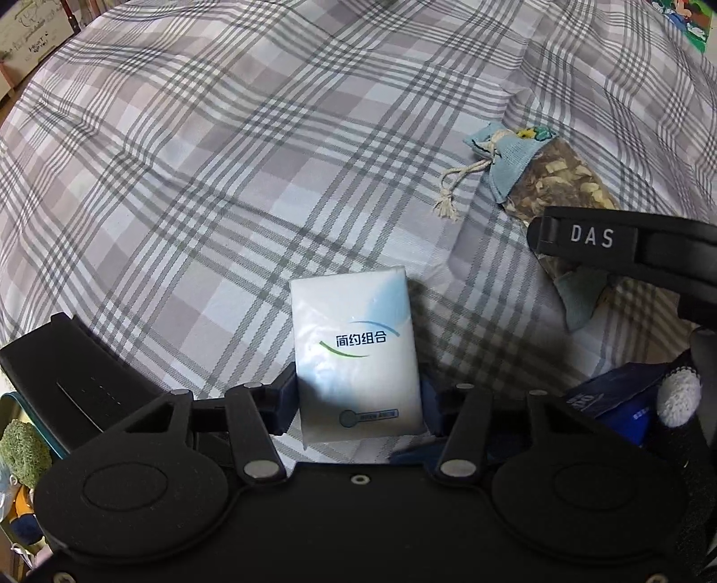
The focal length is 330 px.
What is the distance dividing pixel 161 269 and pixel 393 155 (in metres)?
0.157

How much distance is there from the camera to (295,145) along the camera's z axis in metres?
0.202

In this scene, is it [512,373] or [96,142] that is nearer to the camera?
[512,373]

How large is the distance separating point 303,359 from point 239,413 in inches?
1.83

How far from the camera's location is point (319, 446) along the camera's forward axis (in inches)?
5.74

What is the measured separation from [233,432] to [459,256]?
141mm

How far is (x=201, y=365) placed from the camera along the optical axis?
0.519 ft

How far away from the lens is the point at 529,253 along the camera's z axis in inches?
6.87

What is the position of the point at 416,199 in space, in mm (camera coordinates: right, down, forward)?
(31, -53, 184)

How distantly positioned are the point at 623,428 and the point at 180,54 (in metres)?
0.394

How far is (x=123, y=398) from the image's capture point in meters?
0.131

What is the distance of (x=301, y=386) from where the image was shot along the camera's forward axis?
125mm

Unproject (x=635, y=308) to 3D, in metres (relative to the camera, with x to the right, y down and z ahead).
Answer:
(0.178, 0.010, 0.165)

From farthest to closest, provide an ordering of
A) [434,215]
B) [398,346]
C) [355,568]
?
1. [434,215]
2. [398,346]
3. [355,568]

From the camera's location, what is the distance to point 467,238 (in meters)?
0.176

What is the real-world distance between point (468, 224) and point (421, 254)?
3.5cm

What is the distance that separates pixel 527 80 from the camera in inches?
8.98

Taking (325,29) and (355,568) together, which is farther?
(325,29)

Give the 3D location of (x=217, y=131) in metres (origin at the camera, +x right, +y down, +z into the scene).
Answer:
(-0.107, -0.119, 0.211)

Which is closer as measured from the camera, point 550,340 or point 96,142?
point 550,340

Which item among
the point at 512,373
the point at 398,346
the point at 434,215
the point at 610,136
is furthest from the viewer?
the point at 610,136

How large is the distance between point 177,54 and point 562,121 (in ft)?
1.119

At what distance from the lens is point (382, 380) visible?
12.2 centimetres
